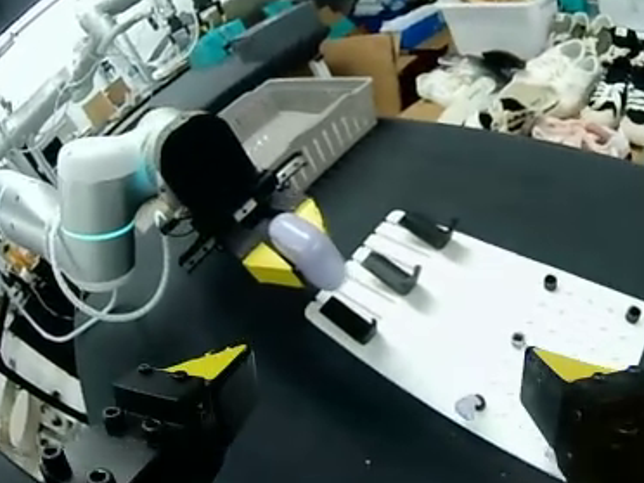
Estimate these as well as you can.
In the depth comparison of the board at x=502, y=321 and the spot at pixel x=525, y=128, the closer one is the board at x=502, y=321.
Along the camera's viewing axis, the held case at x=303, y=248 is twenty-one centimetres out.
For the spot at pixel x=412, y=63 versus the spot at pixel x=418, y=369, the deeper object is the spot at pixel x=412, y=63.
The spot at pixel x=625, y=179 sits twenty-nine centimetres from the camera.
